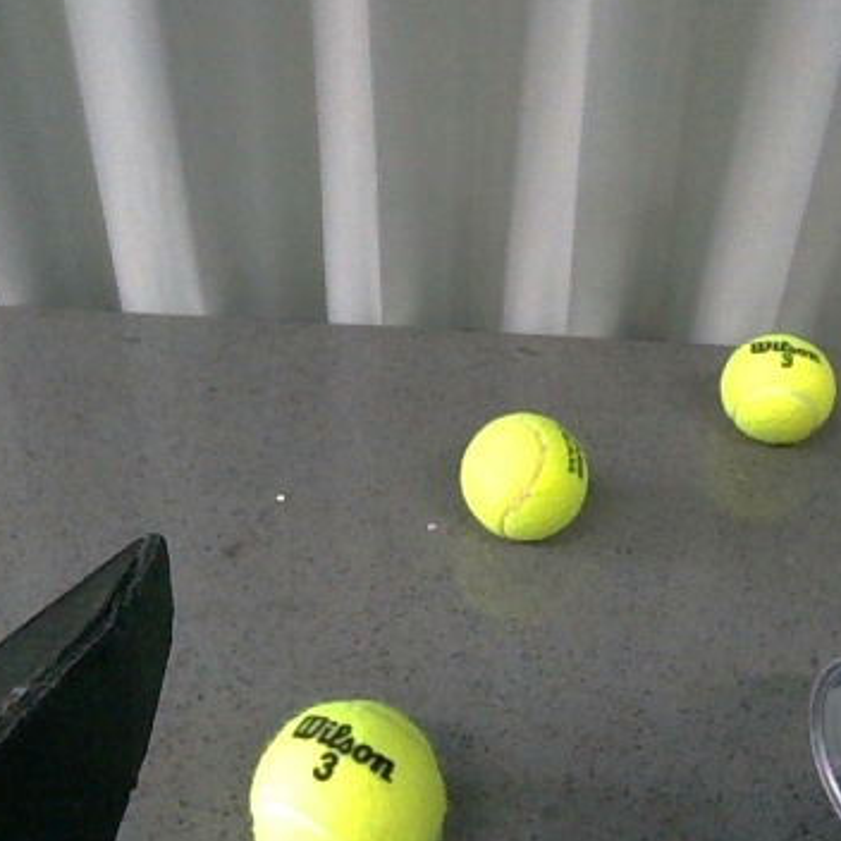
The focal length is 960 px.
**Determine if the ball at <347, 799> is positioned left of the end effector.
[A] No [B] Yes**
[B]

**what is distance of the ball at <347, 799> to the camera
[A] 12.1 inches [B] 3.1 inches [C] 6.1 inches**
[A]

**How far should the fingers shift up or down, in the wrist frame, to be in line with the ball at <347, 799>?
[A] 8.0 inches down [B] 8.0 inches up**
[A]

